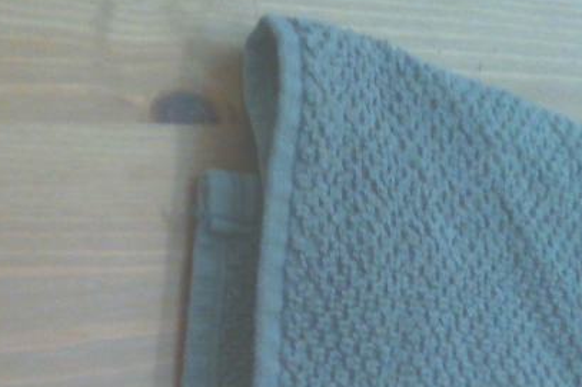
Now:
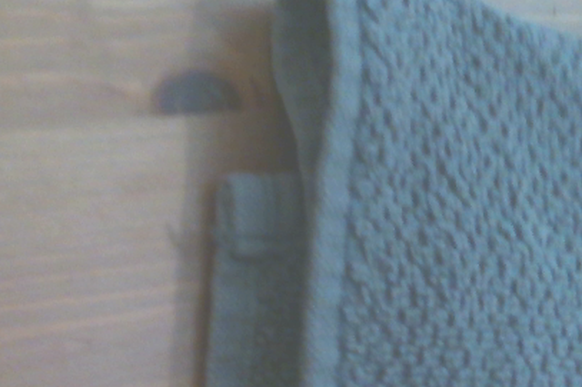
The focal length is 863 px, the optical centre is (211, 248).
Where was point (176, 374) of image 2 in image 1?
[167, 314]
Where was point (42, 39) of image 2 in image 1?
[73, 61]
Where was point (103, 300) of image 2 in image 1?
[113, 253]
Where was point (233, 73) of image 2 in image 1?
[216, 95]
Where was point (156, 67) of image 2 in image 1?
[157, 87]
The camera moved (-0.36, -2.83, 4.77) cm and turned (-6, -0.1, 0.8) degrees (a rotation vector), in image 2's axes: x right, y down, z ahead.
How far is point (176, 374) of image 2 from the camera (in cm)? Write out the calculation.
Same point in image 1: (167, 314)
Lens distortion: small
Corrected for the turn = (167, 314) rotated by (6, 0.1, -0.8) degrees = (169, 224)
Shift in y = 224 − 374 = -150 px
Pixels from centre = 224 − 248 = -24 px
Depth = (focal length × move down − pixels from centre × move ahead) ÷ shift = (863 × (-2.83) − (-24) × 4.77) ÷ (-150) = (-2442.29 − (-114.48)) ÷ (-150) = -2327.81 ÷ (-150) = 15.5 cm
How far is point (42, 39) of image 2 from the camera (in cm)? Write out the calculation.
Same point in image 1: (73, 61)
Lens distortion: small
Corrected for the turn = (73, 61) rotated by (6, 0.1, -0.8) degrees = (67, -34)
Shift in y = -34 − 39 = -73 px
Pixels from centre = -34 − 248 = -282 px
Depth = (focal length × move down − pixels from centre × move ahead) ÷ shift = (863 × (-2.83) − (-282) × 4.77) ÷ (-73) = (-2442.29 − (-1345.14)) ÷ (-73) = -1097.15 ÷ (-73) = 15.0 cm
